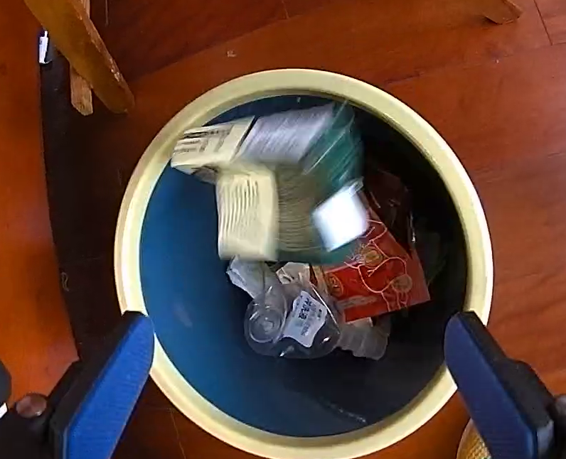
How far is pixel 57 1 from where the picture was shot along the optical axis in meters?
0.26

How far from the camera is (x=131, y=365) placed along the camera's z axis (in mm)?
98

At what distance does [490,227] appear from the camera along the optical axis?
0.44 metres

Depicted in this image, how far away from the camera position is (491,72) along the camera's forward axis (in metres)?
0.42

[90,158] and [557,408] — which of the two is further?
[90,158]

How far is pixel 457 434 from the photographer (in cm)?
46.6

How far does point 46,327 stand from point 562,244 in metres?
0.58

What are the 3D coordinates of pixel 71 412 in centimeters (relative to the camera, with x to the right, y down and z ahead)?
(-4.2, 3.7, 7.4)

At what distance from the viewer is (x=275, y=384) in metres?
0.33

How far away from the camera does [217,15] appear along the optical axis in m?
0.52

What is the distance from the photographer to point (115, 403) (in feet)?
0.29

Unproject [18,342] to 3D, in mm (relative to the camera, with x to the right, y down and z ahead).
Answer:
(-268, 119, 374)

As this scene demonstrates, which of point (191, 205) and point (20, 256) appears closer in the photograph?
point (191, 205)

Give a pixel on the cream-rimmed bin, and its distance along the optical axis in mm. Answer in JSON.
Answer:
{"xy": [476, 278], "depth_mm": 221}

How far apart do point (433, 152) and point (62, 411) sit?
0.21 metres

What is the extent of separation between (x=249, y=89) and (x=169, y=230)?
13.0 cm

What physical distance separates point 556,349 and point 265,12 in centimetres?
54.6

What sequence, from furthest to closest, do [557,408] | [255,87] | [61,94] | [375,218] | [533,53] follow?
[61,94] → [533,53] → [375,218] → [255,87] → [557,408]
